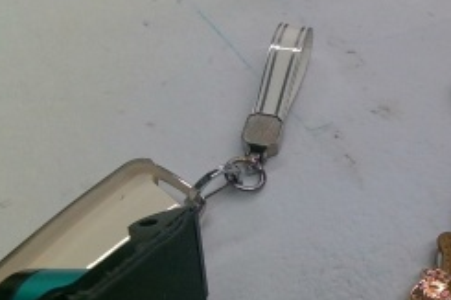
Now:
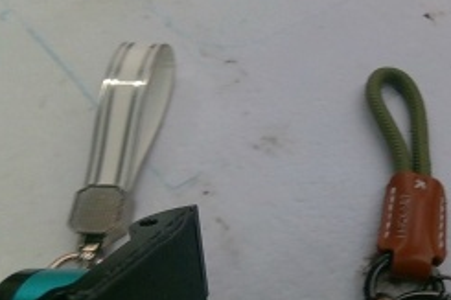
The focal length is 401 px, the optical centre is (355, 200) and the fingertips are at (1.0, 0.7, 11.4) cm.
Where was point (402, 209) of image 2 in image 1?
out of view
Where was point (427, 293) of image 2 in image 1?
out of view
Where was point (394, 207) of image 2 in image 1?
out of view
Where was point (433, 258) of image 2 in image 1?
out of view
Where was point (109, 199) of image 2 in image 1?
[271, 124]
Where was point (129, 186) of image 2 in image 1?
[283, 120]
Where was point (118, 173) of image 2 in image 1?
[277, 109]
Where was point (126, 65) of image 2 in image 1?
[284, 37]
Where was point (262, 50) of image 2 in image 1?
[375, 48]
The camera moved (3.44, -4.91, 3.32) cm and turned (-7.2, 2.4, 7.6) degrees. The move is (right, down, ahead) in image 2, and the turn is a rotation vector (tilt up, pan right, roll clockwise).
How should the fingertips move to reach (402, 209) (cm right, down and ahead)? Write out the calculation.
In image 1: out of view, so can't triangulate
Depth ≈ 14.2 cm
Right of the camera = (x − centre x) × depth / focal length = (402 − 355) × 14.2 / 401 = 1.7 cm
Down from the camera = (y − centre y) × depth / focal length = (209 − 200) × 14.2 / 401 = 0.3 cm
From the fingertips = (right, down, depth) − fingertips = (1.7, 0.3, 14.2) − (1.0, 0.7, 11.4) = (0.7, -0.4, 2.8) cm
If I closed now, would that point be between the fingertips? no
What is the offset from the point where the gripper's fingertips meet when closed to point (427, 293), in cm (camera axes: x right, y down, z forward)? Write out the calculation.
In image 1: out of view, so can't triangulate
Depth ≈ 13.0 cm
Right of the camera = (x − centre x) × depth / focal length = (427 − 355) × 13.0 / 401 = 2.3 cm
Down from the camera = (y − centre y) × depth / focal length = (293 − 200) × 13.0 / 401 = 3.0 cm
From the fingertips = (right, down, depth) − fingertips = (2.3, 3.0, 13.0) − (1.0, 0.7, 11.4) = (1.3, 2.3, 1.6) cm
If I closed now, would that point be between the fingertips? no
